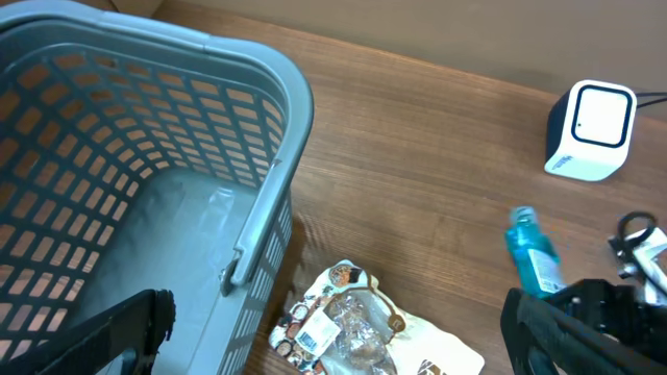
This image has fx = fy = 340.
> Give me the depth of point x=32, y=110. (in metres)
0.341
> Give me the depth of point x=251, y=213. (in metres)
0.208
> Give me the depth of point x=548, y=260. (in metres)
0.427
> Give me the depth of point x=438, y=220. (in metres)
0.498
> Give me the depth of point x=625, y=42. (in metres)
0.485
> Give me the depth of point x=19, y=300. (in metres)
0.356
